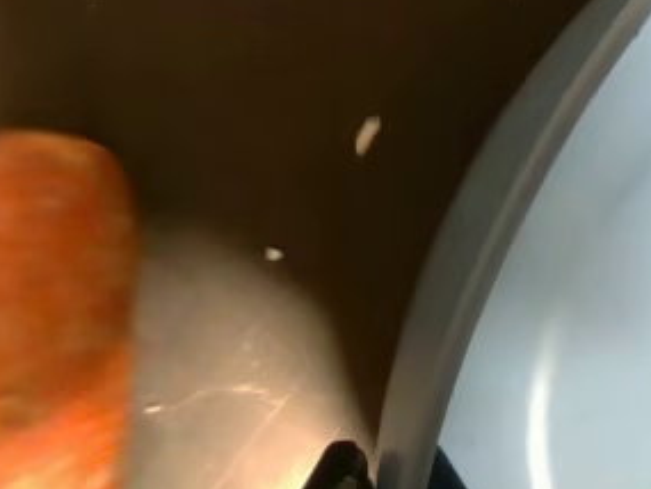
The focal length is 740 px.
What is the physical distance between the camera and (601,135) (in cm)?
11.7

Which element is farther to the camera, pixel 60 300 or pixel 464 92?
pixel 464 92

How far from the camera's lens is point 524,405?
123 mm

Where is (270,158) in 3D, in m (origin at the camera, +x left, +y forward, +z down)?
(0.009, 0.130, -0.015)

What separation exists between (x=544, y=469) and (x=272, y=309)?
5.5 centimetres

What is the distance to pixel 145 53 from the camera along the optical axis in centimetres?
12.5

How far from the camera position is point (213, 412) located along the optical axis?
13.8 centimetres

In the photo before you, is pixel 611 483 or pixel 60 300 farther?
pixel 611 483

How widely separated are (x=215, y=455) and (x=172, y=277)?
3.4cm

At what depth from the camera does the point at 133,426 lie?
13.7 cm

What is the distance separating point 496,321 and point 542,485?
0.105ft

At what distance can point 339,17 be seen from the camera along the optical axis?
0.127 m

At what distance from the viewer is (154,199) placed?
13.0cm

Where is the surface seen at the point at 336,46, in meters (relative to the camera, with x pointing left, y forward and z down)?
(-0.002, 0.128, -0.034)

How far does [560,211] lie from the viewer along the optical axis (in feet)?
0.389

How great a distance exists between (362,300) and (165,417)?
0.135 feet

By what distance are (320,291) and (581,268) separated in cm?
4.6

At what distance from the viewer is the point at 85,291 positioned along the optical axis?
4.22 inches

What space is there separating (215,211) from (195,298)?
0.052ft

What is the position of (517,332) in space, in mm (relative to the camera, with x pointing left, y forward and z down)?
(-32, 121, 14)
